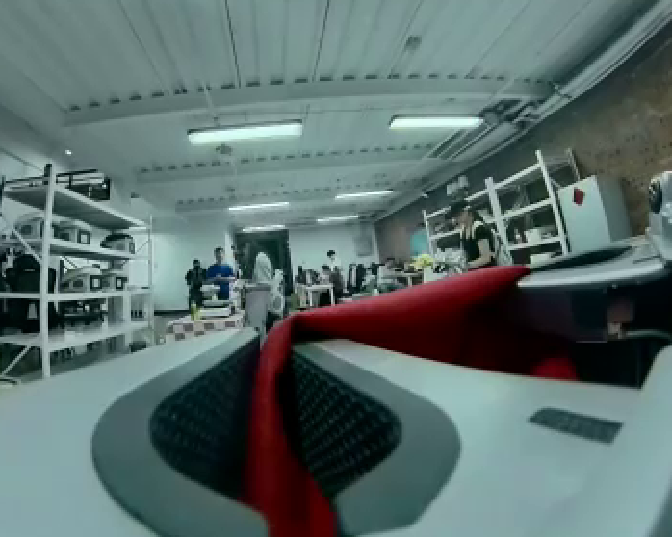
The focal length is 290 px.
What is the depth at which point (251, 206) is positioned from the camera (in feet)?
17.62

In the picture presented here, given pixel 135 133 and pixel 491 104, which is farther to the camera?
pixel 491 104

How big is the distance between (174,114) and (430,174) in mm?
4786

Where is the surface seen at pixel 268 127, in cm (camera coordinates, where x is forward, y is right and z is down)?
(267.3, -66.1, -143.0)

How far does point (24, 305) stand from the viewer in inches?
79.07

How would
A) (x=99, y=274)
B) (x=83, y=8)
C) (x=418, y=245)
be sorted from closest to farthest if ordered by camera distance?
(x=83, y=8) → (x=99, y=274) → (x=418, y=245)

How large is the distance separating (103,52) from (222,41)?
1056mm

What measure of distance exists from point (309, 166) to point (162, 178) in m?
2.48

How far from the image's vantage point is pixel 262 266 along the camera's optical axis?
2766mm

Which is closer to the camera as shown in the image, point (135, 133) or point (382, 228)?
point (135, 133)

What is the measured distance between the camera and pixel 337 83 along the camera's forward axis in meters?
2.61

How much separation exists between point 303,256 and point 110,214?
4252 millimetres

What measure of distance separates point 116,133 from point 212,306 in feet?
8.22

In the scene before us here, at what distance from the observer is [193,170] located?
414.2 cm

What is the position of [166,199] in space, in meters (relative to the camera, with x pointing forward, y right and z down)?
(4.728, -3.159, -1.192)

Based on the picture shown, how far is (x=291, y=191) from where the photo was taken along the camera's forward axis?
5.52 meters

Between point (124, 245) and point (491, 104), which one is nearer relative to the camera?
point (124, 245)

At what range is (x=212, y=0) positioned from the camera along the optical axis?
132.5cm

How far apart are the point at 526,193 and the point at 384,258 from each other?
307.0cm

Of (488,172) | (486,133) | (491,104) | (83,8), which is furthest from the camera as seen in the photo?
(488,172)

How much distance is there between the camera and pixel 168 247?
214.92 inches

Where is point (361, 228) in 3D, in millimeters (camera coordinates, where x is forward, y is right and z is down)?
(6482, 563, -872)

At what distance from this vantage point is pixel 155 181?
398.7 centimetres
